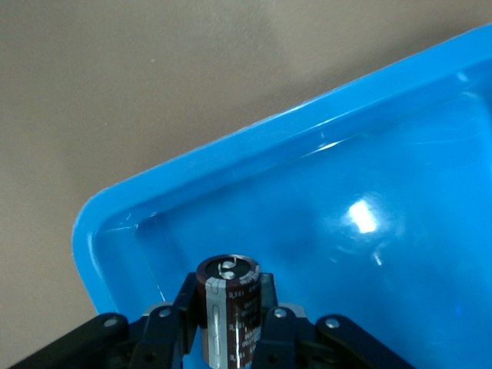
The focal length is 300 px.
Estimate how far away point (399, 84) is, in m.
0.133
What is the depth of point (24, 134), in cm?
19.4
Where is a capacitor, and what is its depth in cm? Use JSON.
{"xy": [227, 278], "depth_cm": 13.0}
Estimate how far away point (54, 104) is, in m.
0.189
